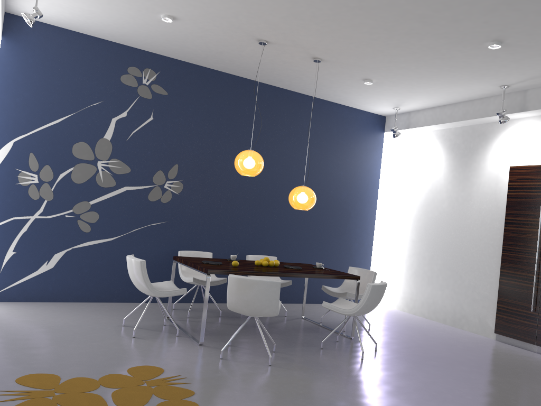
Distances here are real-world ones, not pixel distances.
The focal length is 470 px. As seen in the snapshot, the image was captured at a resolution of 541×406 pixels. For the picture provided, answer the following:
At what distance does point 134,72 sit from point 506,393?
5.79m

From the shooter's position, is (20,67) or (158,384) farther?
(20,67)

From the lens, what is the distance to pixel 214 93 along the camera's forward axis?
7.03 m

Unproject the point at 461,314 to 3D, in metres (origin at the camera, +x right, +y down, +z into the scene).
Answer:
(2.95, 1.73, 7.23)

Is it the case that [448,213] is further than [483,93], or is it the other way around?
[448,213]

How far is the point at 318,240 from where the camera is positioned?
8.05 meters

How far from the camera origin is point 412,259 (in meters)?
8.21

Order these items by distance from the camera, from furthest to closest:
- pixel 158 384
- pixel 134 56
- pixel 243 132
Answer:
pixel 243 132, pixel 134 56, pixel 158 384

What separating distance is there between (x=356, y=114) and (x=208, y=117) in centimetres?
286

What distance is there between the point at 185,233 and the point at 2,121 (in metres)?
2.73

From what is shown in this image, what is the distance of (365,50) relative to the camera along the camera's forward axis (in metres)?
5.62

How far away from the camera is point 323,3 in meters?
4.54

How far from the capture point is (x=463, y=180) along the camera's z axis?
24.6 ft

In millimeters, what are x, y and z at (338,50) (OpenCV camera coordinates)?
(829, -1860, 5718)

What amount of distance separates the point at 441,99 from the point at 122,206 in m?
5.03

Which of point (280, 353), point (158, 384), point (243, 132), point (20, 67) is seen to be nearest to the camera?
point (158, 384)

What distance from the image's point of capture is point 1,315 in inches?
201

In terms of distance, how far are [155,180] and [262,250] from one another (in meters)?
2.05

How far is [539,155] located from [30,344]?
6.57 meters

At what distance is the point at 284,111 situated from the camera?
25.1 ft

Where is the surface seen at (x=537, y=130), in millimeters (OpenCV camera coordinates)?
(3716, -1003, 6519)

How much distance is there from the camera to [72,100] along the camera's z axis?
6059 mm

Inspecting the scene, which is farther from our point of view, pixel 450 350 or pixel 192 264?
pixel 450 350
